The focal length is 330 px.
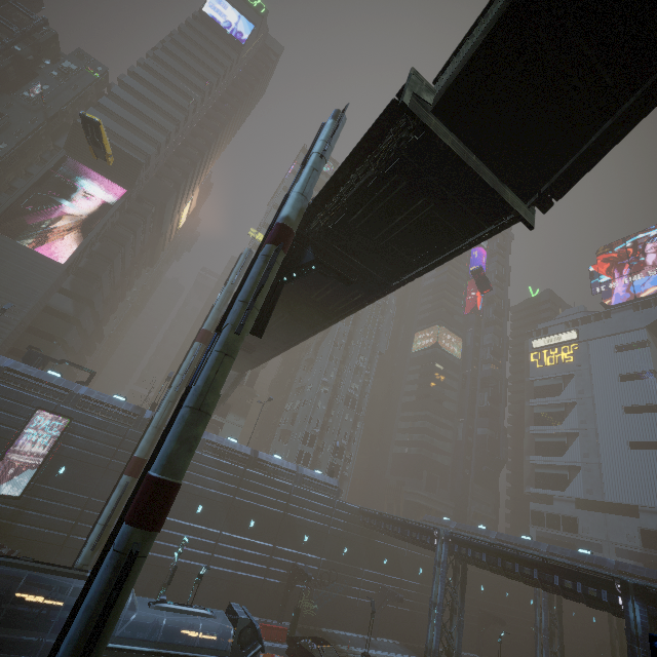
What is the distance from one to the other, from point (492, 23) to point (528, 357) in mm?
85767

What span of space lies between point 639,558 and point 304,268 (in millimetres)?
66655

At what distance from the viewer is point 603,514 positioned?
5234cm

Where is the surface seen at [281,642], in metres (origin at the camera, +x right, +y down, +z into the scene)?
(-3.99, 26.76, 28.03)

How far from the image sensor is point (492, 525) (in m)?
66.7

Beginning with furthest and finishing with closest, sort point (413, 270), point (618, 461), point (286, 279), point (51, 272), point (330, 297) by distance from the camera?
point (618, 461) > point (51, 272) > point (330, 297) > point (413, 270) > point (286, 279)

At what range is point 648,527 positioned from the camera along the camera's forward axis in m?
47.7

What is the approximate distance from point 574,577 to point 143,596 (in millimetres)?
33174

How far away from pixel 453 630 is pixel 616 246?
264 ft

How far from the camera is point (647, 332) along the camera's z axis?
59.6m

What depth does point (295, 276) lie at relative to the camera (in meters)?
13.1

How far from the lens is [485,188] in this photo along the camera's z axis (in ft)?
32.6

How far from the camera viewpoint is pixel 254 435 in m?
74.2

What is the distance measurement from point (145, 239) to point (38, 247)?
18.3 m

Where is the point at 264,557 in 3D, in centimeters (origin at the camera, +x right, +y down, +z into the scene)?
(-655, 2342, 3353)

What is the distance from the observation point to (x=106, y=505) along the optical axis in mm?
18953

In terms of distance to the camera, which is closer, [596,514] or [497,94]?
[497,94]

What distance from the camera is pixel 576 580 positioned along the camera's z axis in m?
21.2

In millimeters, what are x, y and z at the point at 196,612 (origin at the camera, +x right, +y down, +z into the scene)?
(-6626, 14257, 16500)

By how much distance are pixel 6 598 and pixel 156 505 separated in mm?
13367

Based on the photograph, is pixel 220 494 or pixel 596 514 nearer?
pixel 220 494

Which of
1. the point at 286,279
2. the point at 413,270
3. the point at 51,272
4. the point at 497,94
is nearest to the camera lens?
the point at 497,94

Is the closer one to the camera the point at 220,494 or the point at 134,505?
the point at 134,505
